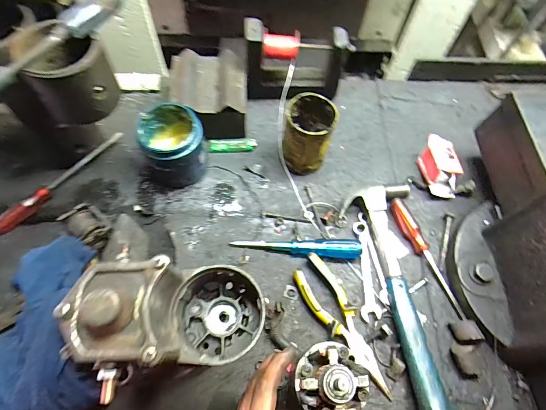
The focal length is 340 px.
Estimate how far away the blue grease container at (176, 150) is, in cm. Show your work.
Edges: (172, 102), (172, 188)
Physical size parallel to the image plane ≈ 13.3 cm
Size in pixels = 188 - 102 = 86 px
Depth = focal length · physical size / size in pixels = 340 · 13.3 / 86 = 52.6 cm
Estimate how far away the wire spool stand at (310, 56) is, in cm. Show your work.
Edges: (247, 50), (354, 50)
Physical size parallel to the image plane ≈ 18.5 cm
Size in pixels = 354 - 247 = 107 px
Depth = focal length · physical size / size in pixels = 340 · 18.5 / 107 = 58.8 cm
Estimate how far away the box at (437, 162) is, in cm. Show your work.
Edges: (428, 135), (453, 198)
Physical size parallel to the image plane ≈ 11.3 cm
Size in pixels = √((453 - 428)² + (198 - 135)²) = 68 px
Depth = focal length · physical size / size in pixels = 340 · 11.3 / 68 = 56.5 cm
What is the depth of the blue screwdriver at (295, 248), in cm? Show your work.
Edges: (228, 243), (361, 250)
Physical size parallel to the image plane ≈ 20.0 cm
Size in pixels = √((361 - 228)² + (250 - 243)²) = 133 px
Depth = focal length · physical size / size in pixels = 340 · 20.0 / 133 = 51.1 cm
